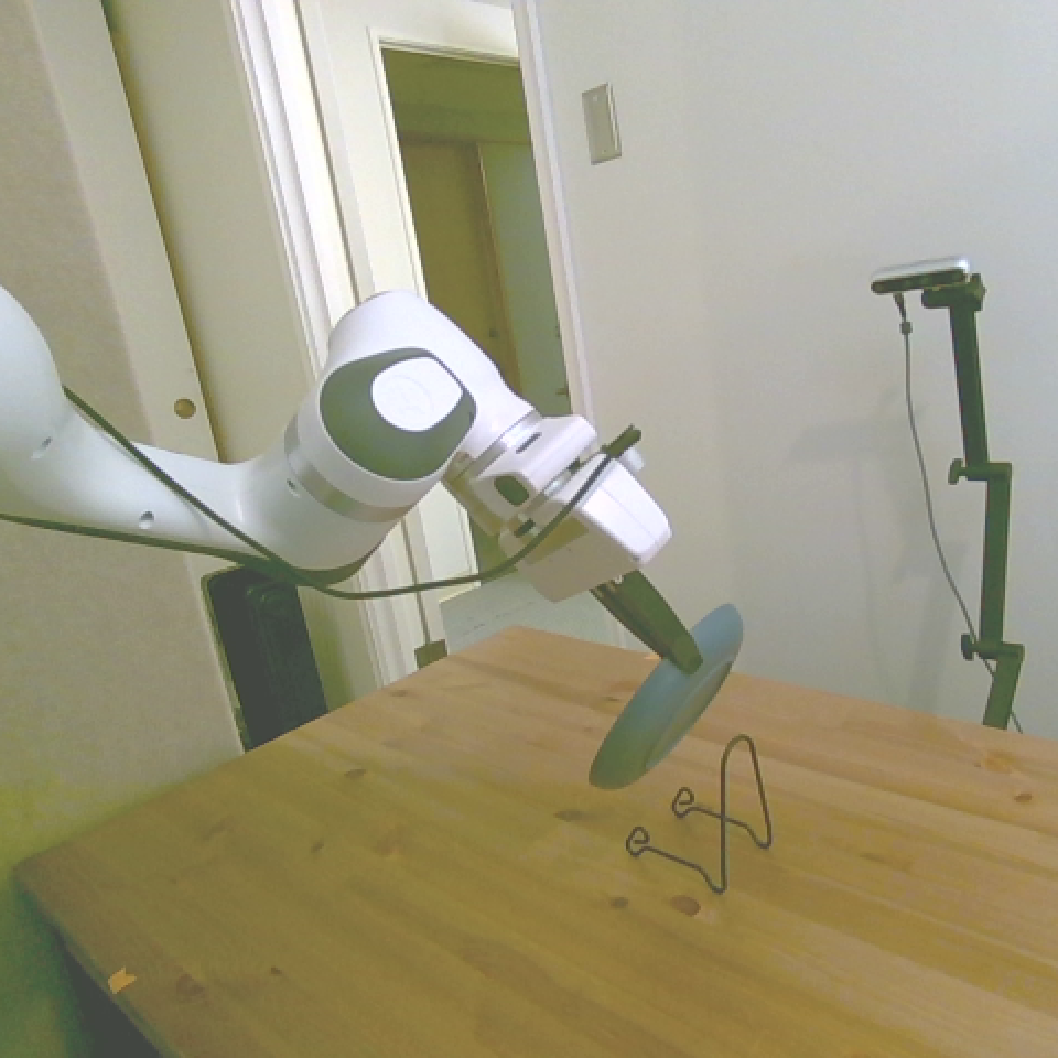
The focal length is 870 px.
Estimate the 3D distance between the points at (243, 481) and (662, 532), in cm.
27.7
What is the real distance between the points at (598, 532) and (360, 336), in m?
0.201
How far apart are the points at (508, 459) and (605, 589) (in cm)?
12.7
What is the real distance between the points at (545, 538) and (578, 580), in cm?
4.0
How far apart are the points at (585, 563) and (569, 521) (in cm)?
4.0
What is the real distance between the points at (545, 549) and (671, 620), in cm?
10.9
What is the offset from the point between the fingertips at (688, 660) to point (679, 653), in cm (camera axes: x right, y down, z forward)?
-0.7, -0.7, -1.3
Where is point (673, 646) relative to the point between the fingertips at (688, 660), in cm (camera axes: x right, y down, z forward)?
-1.2, -1.2, -1.6
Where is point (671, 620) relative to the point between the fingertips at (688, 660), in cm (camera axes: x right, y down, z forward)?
-1.4, -3.2, -1.5
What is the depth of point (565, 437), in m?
0.569
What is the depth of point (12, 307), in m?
0.403
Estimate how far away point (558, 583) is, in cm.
68.5
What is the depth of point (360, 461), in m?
0.507
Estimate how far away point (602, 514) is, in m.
0.555
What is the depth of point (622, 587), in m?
0.633
